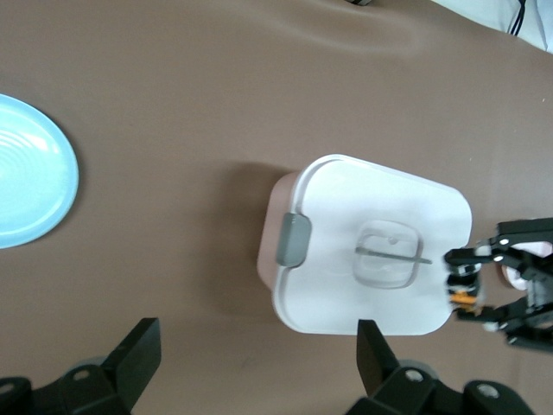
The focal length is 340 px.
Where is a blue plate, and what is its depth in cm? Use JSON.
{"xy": [39, 170], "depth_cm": 42.0}
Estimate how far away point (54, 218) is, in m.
0.43
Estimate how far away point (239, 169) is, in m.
0.53
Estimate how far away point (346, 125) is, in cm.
60.3
